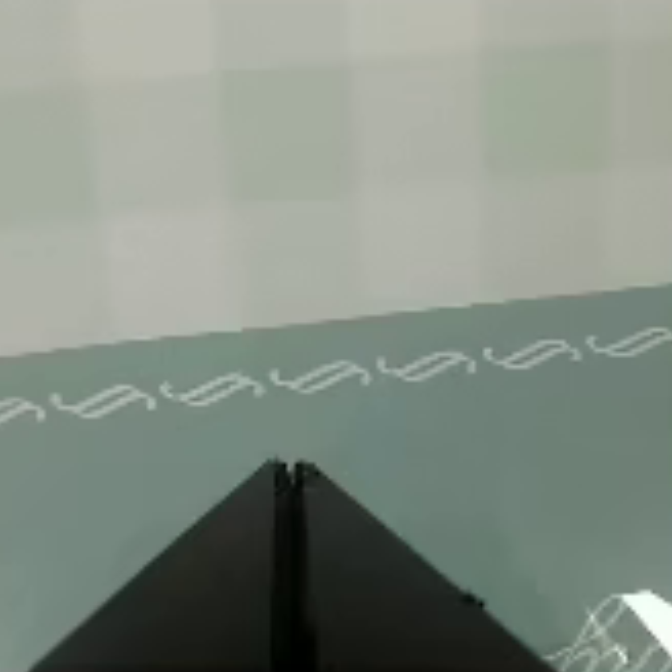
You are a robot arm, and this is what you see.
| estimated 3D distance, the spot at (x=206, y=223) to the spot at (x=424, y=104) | 8 cm. |
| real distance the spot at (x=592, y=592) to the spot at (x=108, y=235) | 21 cm. |
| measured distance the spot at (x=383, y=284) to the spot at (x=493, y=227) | 4 cm. |
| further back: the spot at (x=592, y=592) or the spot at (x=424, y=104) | The spot at (x=592, y=592). |
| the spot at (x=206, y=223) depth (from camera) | 30 cm. |
